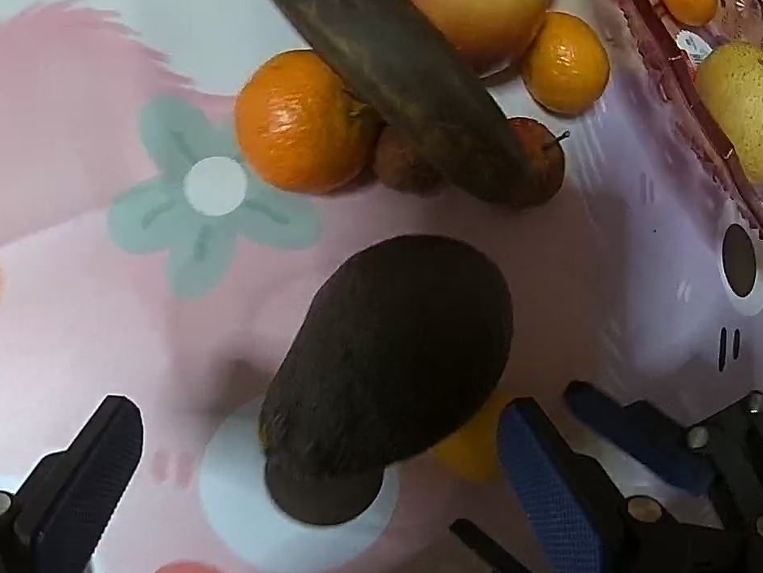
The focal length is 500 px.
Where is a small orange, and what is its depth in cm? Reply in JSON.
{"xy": [305, 135], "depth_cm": 13.7}
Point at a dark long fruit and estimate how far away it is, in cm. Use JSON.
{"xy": [350, 14], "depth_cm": 11.7}
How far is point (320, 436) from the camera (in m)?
0.122
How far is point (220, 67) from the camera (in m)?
0.172
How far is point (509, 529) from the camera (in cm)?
16.8
